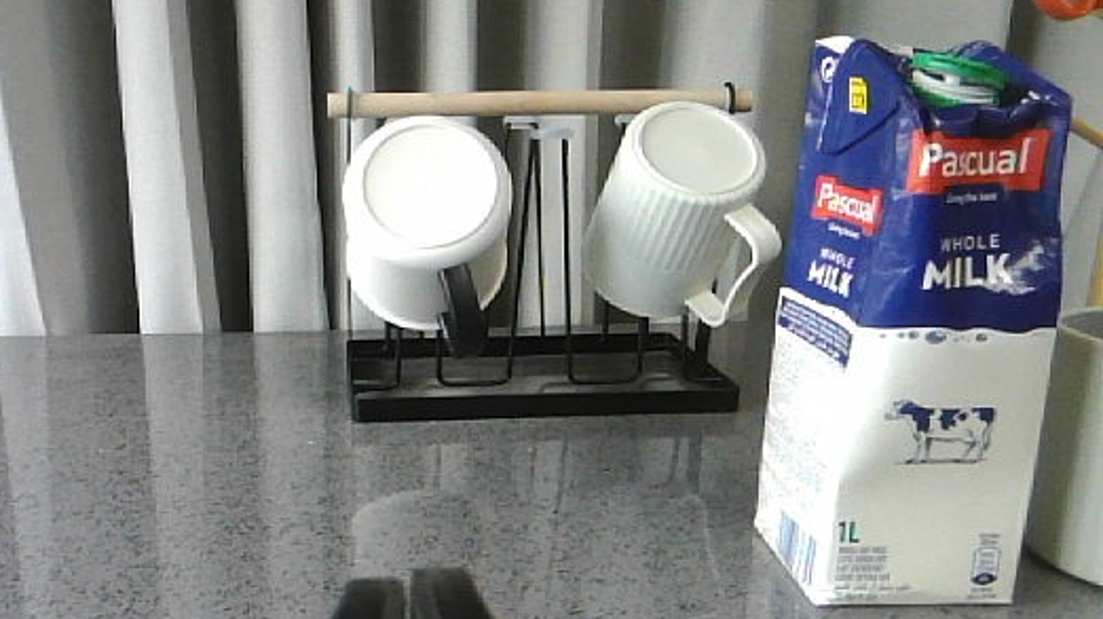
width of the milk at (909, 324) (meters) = 0.098
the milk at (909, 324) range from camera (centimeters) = 34.6
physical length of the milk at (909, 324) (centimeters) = 19.5
